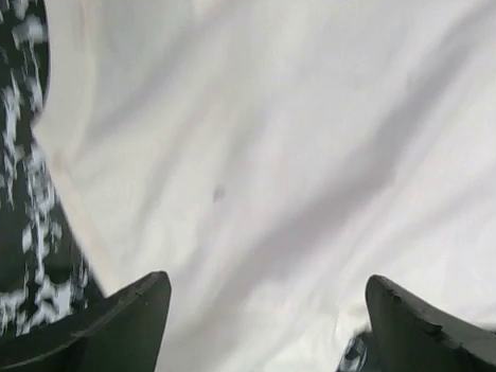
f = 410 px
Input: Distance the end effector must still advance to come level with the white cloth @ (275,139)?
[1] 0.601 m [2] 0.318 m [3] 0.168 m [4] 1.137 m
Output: 3
